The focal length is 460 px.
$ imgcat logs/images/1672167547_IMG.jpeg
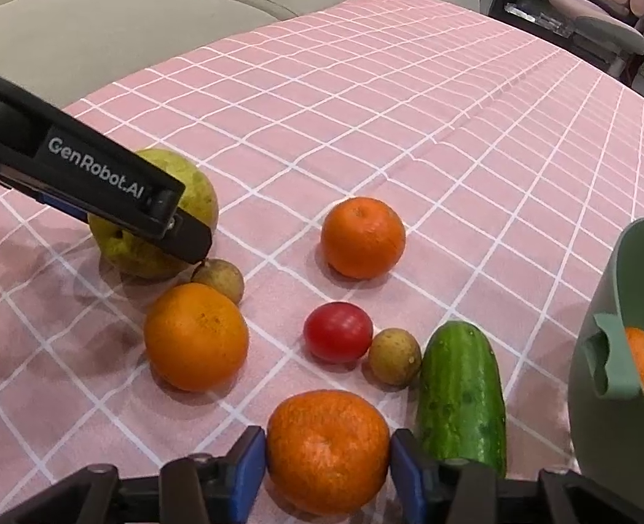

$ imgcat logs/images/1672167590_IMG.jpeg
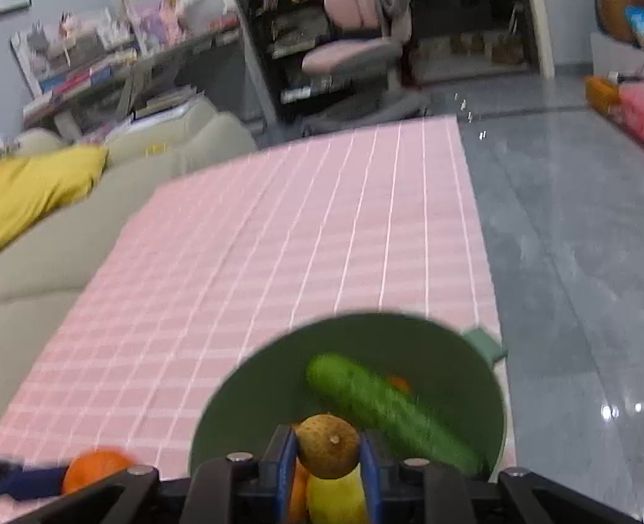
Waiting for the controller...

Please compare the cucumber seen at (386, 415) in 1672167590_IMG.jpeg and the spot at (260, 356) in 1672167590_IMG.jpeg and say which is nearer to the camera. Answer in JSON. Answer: {"value": "cucumber seen at (386, 415) in 1672167590_IMG.jpeg"}
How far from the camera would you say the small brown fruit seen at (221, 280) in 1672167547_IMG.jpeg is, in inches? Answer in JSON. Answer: {"value_in": 7.9}
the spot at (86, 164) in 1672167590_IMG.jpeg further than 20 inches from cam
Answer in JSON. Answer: {"value": true}
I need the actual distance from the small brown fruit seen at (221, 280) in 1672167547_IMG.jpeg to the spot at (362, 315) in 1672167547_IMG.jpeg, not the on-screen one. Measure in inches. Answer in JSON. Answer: {"value_in": 2.5}
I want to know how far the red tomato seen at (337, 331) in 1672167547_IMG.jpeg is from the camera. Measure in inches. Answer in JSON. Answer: {"value_in": 7.5}
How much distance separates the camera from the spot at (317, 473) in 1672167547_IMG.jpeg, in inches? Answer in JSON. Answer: {"value_in": 4.7}
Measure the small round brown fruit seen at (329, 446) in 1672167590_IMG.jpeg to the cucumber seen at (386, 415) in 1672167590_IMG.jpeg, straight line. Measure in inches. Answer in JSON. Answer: {"value_in": 5.0}
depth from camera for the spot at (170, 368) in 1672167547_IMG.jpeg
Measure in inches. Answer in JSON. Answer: {"value_in": 6.5}
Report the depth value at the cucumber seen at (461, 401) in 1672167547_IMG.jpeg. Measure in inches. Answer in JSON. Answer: {"value_in": 6.3}
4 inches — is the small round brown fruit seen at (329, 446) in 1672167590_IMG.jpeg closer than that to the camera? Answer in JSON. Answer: {"value": false}
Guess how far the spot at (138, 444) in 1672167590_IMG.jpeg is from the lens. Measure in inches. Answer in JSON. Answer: {"value_in": 15.2}
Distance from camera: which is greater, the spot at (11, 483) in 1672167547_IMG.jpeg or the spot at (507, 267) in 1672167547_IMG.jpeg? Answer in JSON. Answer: {"value": "spot at (507, 267) in 1672167547_IMG.jpeg"}
